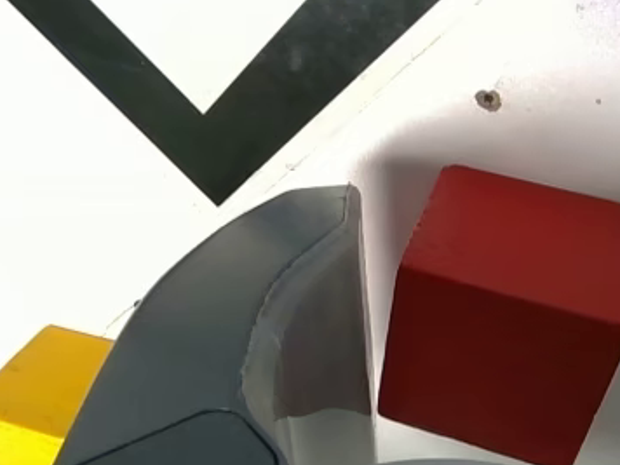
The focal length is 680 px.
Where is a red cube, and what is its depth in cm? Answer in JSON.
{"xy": [509, 310], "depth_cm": 11.5}
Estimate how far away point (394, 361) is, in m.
0.127
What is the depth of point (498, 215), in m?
0.133
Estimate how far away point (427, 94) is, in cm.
14.1
